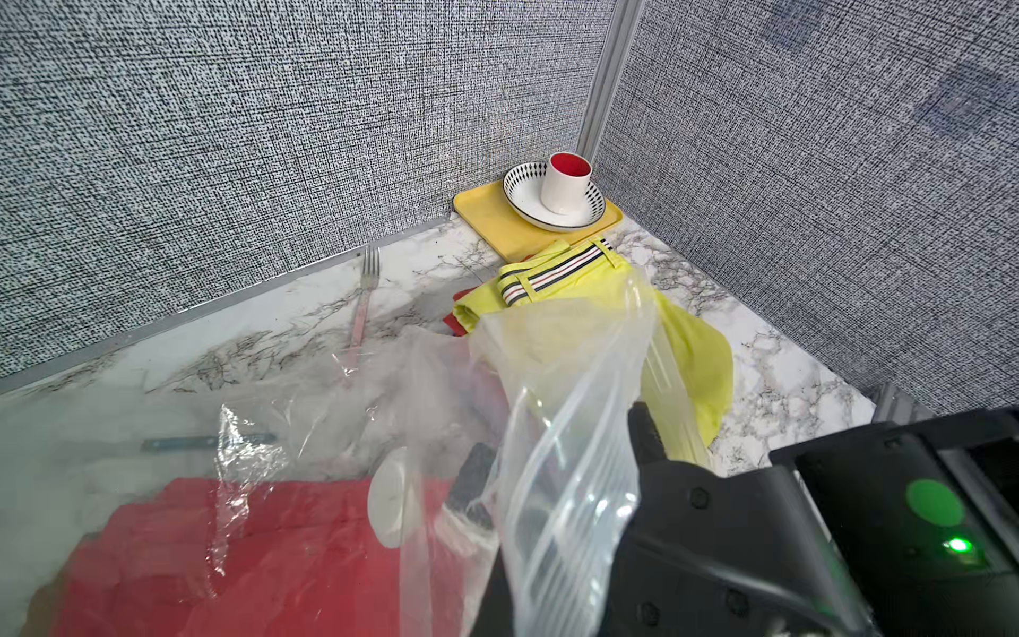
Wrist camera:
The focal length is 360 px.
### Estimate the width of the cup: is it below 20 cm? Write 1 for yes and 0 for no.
1

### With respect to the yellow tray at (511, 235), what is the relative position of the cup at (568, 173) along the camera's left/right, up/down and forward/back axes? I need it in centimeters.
10.8 cm to the right, 12.2 cm up and 4.8 cm forward

